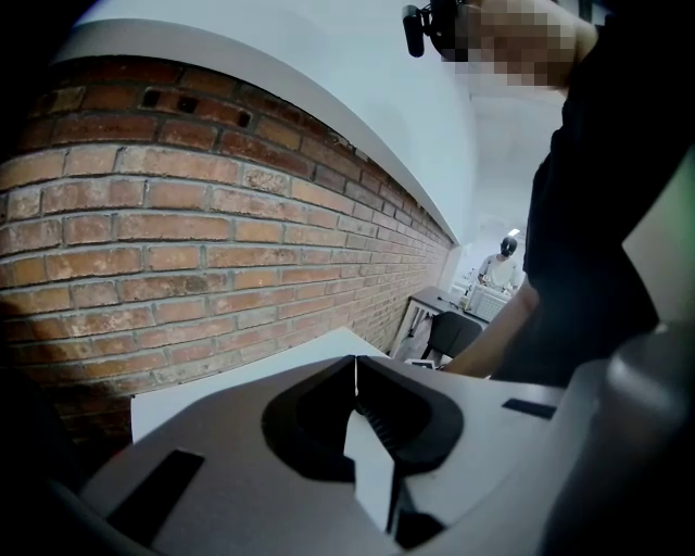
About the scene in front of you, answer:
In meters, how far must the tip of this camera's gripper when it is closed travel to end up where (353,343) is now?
0.598

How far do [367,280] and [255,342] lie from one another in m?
0.541

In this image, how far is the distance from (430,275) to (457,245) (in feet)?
3.603

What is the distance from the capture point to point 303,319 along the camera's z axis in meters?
0.552

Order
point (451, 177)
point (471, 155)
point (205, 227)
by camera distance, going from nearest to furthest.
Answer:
point (205, 227)
point (451, 177)
point (471, 155)

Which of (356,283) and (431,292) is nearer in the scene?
(356,283)

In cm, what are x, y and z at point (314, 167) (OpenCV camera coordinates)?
(-9.0, -29.3, 38.3)

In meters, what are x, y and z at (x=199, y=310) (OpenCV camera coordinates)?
(-0.334, 0.072, 0.290)

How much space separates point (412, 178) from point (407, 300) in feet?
3.712

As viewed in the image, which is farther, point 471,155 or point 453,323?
point 471,155

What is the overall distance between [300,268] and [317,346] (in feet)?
1.045

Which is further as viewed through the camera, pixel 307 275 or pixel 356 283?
pixel 356 283

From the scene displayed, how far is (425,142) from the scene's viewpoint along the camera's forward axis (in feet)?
1.575

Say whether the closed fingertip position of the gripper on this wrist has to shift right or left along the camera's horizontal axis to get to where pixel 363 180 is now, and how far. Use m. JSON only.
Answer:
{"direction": "right", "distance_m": 0.045}

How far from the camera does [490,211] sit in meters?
2.000

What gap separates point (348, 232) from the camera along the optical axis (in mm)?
568

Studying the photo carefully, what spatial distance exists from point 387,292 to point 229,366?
2.889ft

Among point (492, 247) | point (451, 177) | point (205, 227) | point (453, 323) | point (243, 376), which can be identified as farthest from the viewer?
point (492, 247)

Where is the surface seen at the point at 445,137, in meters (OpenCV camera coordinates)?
(0.502, -0.725, 0.613)

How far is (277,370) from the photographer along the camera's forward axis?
443mm

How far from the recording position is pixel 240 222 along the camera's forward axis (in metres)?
0.307

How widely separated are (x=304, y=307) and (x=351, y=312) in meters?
0.293

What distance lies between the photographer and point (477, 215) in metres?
2.128

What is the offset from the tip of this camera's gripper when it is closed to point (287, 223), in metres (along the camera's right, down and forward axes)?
(-0.163, -0.193, 0.282)

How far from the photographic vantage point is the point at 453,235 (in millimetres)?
1559

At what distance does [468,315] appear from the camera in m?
1.249

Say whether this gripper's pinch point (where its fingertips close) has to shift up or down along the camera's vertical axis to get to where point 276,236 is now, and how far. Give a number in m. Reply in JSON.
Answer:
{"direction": "up", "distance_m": 0.158}
